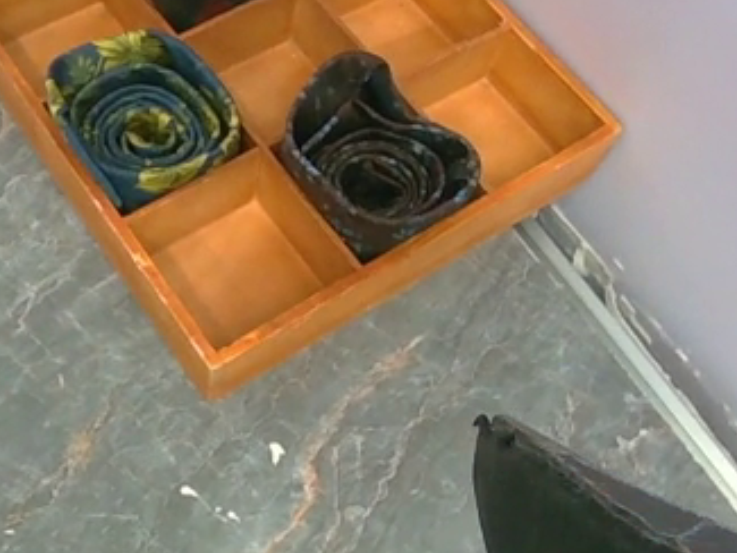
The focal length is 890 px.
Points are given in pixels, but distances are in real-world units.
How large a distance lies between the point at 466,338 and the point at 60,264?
0.716ft

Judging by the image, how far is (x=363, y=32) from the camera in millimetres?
558

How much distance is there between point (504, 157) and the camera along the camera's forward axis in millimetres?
532

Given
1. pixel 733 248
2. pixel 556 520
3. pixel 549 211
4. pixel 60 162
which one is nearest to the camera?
pixel 556 520

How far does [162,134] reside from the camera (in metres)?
0.461

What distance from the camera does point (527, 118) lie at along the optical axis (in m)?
0.545

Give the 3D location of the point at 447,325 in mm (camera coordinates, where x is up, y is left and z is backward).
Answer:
(-26, -40, -480)

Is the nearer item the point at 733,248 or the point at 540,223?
the point at 733,248

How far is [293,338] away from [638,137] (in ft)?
0.714

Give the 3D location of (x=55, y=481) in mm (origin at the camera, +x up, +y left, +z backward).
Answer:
(-98, 149, -400)

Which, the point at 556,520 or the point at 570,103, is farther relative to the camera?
the point at 570,103

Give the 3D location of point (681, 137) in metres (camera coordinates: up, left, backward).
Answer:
(0.069, -0.155, -0.480)

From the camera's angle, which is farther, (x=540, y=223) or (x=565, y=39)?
(x=540, y=223)

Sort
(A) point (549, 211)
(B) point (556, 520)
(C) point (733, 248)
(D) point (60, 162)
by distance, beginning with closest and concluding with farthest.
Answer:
(B) point (556, 520) → (D) point (60, 162) → (C) point (733, 248) → (A) point (549, 211)

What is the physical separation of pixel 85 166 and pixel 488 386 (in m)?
0.232

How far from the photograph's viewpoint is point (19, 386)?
418 millimetres

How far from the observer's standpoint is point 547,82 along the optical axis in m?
0.519

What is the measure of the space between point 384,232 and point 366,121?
0.241 ft

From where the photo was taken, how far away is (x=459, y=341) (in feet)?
1.564

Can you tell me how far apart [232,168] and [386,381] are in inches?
5.26

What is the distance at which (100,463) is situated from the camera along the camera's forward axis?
0.408 meters

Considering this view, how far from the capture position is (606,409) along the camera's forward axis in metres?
0.474

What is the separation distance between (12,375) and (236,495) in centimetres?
12.8
